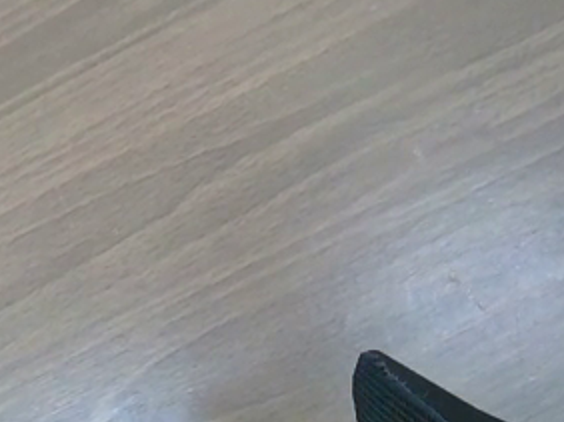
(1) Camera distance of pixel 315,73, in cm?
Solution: 27.7 centimetres
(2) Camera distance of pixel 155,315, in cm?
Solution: 26.1 centimetres
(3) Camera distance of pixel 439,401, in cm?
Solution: 11.9 centimetres
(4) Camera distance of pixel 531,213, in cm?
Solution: 25.5 centimetres
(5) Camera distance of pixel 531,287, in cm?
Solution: 24.9 centimetres
